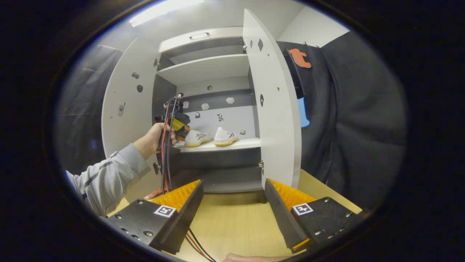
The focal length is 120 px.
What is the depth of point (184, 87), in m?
0.720
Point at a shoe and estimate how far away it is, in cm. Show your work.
Pixel: (225, 137)
Edges: (215, 134), (232, 142)
Size in pixels = √((232 - 215)² + (142 - 134)²) = 19 px
Real size ≈ 7.4 cm
Distance = focal length · real size / size in pixels = 120 · 7.4 / 19 = 46.7 cm
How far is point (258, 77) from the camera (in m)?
0.337
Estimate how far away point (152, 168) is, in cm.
41.3
